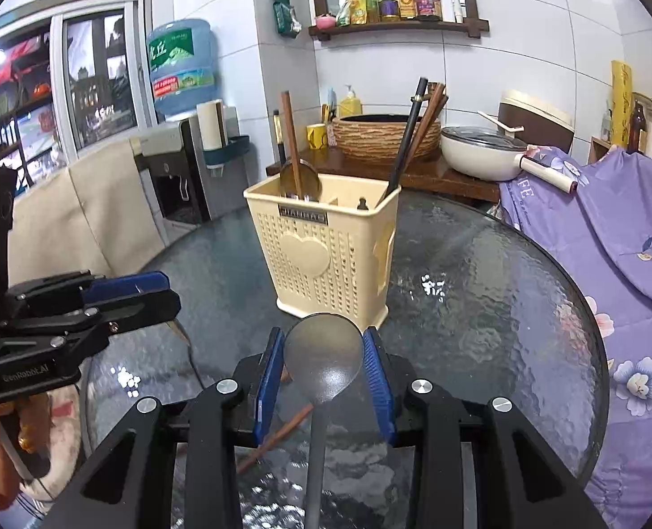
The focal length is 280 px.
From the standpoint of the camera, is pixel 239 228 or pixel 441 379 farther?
pixel 239 228

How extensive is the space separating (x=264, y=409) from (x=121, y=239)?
1196 millimetres

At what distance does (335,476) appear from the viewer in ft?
0.574

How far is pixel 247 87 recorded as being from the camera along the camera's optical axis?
33.50 inches

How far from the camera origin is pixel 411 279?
0.371 metres

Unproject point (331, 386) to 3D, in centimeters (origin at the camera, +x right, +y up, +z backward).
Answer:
(0.3, -5.2, -11.0)

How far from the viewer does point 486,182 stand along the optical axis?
680 mm

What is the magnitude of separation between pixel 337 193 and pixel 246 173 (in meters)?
0.935

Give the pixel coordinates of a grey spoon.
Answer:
(323,359)

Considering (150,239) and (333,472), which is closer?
(333,472)

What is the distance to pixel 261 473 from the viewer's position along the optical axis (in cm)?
17.7

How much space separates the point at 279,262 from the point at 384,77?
1092 millimetres

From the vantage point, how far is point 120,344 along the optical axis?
299mm

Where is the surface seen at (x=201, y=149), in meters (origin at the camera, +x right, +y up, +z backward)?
(-0.434, 0.403, -0.835)

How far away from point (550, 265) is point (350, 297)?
375 millimetres

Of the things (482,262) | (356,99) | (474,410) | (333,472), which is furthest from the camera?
(356,99)

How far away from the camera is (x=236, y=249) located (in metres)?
0.478

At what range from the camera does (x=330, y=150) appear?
1056mm
